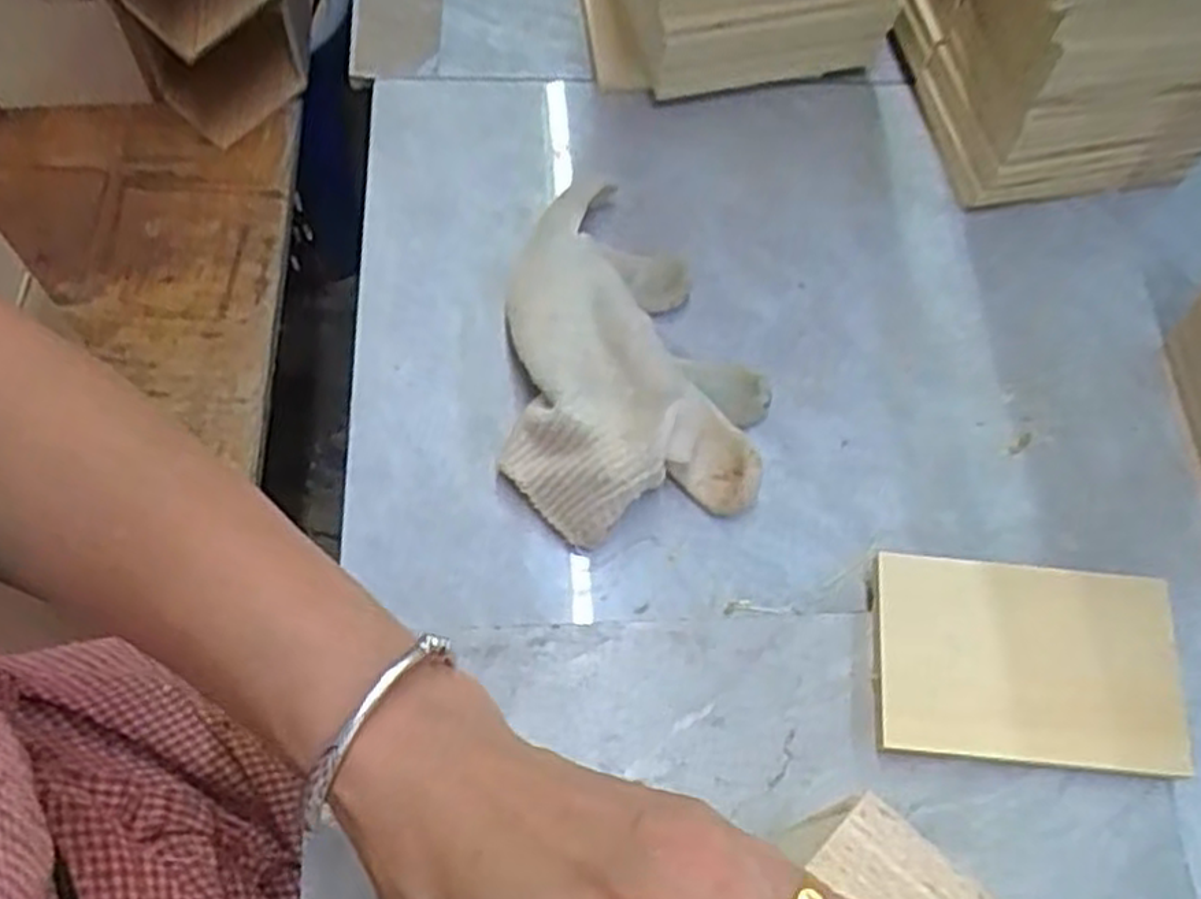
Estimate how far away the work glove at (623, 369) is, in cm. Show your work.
Opposite edges: (591, 177), (591, 550)
Physical size ≈ 15.1 cm
Apparent size = 550 - 177 = 373 px
Focal length ≈ 970 px
Depth = focal length · physical size / apparent size = 970 · 15.1 / 373 = 39.3 cm
